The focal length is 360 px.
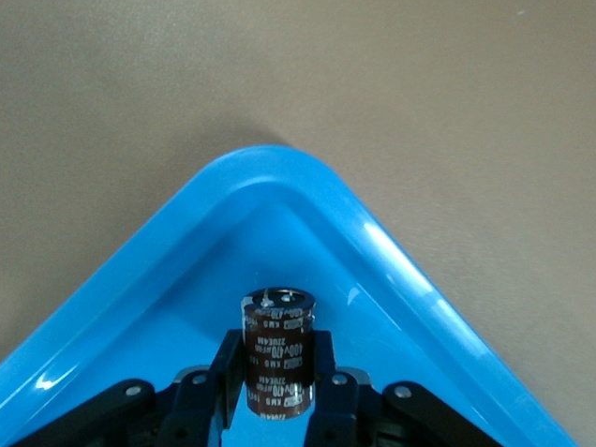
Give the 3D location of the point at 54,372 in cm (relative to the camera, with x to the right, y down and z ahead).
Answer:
(-10.1, 6.2, 14.9)

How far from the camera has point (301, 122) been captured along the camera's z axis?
0.160 meters

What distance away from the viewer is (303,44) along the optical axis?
155 millimetres

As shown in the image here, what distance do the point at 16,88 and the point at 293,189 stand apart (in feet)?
0.425

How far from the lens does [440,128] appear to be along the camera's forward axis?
162mm

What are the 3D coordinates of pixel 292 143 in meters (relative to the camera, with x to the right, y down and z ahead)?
(-0.002, -0.035, 0.162)

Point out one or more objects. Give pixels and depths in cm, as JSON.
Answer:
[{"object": "dark brown capacitor", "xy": [277, 350], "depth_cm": 13.9}]

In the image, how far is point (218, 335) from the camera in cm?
17.3

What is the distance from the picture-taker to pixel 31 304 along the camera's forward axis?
171mm

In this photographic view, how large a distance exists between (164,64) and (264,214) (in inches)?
3.04

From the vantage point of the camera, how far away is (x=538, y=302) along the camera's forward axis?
17.5 cm

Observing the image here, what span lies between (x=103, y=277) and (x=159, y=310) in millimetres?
40

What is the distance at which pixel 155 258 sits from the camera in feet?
0.442

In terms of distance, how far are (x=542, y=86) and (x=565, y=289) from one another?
0.097 meters

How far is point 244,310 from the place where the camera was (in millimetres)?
144

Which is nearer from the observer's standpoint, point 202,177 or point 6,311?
point 202,177

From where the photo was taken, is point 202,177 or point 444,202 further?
point 444,202
